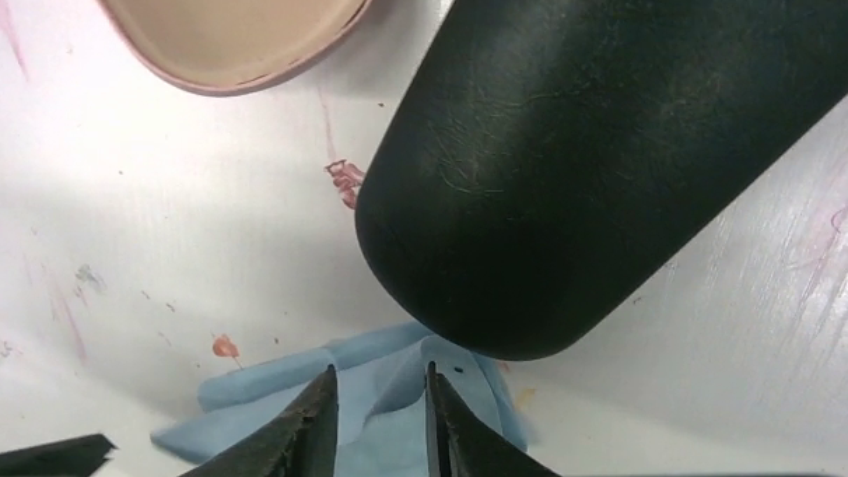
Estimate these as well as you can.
How far should the end effector advance along its axis to be level with the light-blue cloth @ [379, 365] (cm)? Answer in JSON. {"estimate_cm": 2.2}
